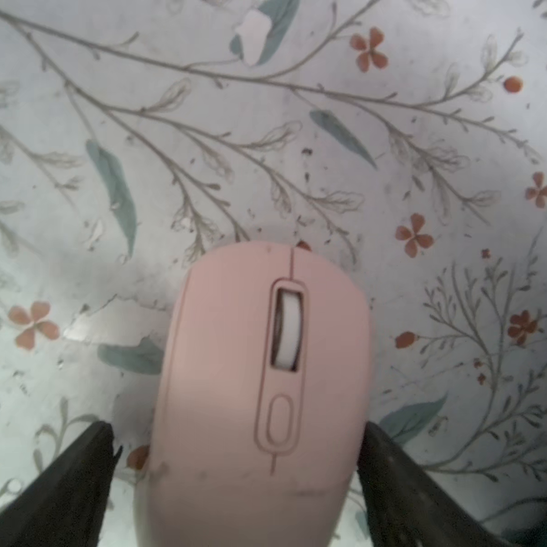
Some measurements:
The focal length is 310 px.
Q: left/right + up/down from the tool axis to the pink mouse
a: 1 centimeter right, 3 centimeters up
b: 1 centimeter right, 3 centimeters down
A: a: 1 centimeter right, 3 centimeters up
